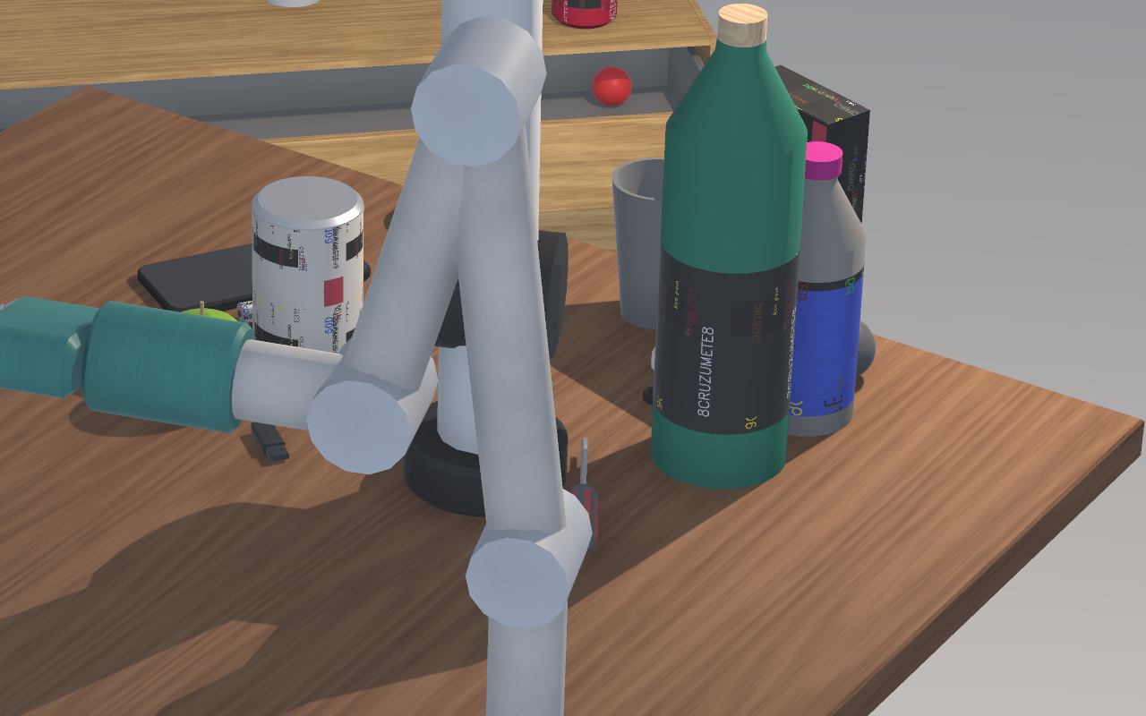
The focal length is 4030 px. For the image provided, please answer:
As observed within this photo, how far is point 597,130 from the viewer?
378.2 cm

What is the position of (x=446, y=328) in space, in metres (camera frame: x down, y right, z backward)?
(-0.018, -0.078, -2.478)

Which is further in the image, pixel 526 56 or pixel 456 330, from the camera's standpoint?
pixel 456 330

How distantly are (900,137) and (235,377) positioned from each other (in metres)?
2.94

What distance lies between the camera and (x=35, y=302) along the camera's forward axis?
84.33 inches

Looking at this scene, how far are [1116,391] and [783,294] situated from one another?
1.94 m

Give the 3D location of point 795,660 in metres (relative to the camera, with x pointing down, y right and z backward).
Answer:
(0.180, 0.132, -2.392)

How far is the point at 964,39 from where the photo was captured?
520.8 cm

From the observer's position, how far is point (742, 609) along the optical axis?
8.009 ft

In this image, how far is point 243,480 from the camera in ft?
8.39

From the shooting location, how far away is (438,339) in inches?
98.00

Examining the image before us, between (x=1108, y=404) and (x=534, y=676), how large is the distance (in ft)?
7.63

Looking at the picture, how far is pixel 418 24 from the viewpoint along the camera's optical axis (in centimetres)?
393.7

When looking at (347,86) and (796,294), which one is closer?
(796,294)

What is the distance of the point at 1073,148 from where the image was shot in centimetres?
493.4

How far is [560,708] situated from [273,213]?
598 mm

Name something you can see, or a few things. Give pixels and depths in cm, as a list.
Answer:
- USB stick (269, 441): 258.4 cm

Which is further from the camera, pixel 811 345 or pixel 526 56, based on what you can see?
pixel 811 345
